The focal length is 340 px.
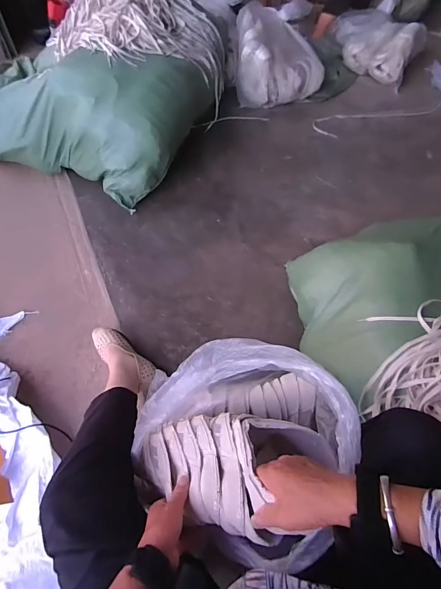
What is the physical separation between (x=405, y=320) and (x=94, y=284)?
899mm

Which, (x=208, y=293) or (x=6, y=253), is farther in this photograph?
(x=6, y=253)

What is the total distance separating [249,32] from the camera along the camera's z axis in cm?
155.9

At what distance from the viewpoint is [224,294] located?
1093mm

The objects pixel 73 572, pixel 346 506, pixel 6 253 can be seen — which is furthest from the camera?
pixel 6 253

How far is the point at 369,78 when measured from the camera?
6.542 ft

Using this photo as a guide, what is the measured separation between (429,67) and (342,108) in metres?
0.76

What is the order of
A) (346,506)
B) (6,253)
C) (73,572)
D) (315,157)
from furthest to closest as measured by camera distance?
1. (315,157)
2. (6,253)
3. (73,572)
4. (346,506)

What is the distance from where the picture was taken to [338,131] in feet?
5.47

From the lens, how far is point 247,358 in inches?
24.77

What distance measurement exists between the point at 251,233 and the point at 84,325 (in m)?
0.65

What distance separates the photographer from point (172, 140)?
1.26 m

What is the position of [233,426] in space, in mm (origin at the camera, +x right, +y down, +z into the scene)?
(21, 207, 544)

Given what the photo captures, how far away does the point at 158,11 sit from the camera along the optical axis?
4.060 feet

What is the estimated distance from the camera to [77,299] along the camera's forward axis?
3.602 ft

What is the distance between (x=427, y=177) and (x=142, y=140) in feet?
4.22

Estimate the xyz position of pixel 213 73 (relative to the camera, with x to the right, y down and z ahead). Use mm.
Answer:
(-30, -908, 1416)

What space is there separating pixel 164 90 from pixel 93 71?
23.5 cm

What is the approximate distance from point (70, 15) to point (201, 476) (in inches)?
65.46

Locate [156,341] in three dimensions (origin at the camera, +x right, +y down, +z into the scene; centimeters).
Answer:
(-18.5, 13.5, 99.5)

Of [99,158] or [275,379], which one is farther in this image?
[99,158]

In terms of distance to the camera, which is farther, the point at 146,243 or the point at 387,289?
the point at 146,243

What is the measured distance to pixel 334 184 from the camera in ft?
4.72
